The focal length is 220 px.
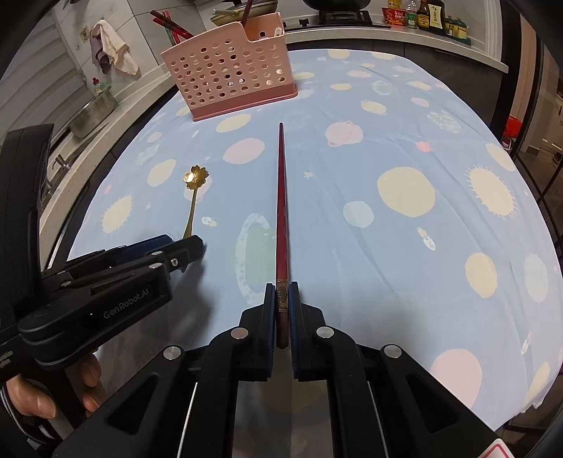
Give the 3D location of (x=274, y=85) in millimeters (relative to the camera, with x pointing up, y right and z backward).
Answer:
(226, -12, -270)

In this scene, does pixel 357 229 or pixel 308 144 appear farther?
pixel 308 144

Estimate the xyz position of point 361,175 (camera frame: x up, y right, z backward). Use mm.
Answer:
(52, 67, -174)

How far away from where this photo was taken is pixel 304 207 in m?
0.169

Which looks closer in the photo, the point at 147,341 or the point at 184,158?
the point at 147,341

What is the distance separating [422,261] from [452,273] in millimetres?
25

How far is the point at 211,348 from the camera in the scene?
0.064m

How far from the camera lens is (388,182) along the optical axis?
0.164 m

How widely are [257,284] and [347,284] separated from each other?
5.9 centimetres

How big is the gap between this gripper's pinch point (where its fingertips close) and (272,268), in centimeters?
2.5

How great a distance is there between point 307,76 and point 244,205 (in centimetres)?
32.1

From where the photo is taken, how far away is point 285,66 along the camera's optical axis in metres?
0.245

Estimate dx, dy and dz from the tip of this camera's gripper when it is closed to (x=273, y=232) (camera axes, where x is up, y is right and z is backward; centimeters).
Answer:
(4.0, -0.8, -3.4)

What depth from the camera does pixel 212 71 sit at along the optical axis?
9.49 inches

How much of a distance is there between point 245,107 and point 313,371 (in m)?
0.346

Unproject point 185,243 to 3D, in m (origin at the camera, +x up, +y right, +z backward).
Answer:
(-0.005, -0.070, -0.145)

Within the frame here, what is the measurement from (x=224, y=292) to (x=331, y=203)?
0.104m

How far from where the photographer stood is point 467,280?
0.357ft

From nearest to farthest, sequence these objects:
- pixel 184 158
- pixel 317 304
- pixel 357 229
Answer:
pixel 317 304
pixel 357 229
pixel 184 158

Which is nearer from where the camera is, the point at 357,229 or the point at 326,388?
the point at 326,388

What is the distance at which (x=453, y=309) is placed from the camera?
0.339ft

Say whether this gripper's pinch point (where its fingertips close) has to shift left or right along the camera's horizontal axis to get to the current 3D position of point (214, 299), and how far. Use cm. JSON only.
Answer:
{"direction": "left", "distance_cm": 4.9}

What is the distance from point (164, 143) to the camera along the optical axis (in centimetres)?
29.8

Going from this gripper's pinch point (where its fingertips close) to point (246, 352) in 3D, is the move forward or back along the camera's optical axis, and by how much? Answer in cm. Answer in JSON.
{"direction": "back", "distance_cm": 6.1}

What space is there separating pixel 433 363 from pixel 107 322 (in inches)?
6.63

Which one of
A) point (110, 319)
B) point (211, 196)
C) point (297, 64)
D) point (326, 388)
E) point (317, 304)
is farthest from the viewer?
point (297, 64)

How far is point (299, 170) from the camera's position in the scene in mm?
191
